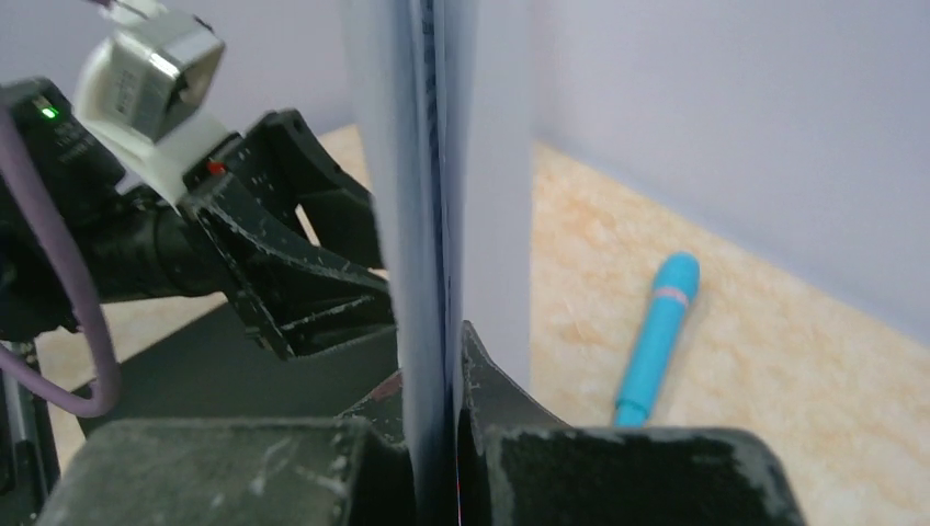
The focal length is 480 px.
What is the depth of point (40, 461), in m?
0.411
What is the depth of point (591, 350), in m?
0.483
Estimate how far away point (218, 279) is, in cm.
21.6
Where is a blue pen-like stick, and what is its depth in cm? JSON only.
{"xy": [676, 282], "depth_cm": 49.3}
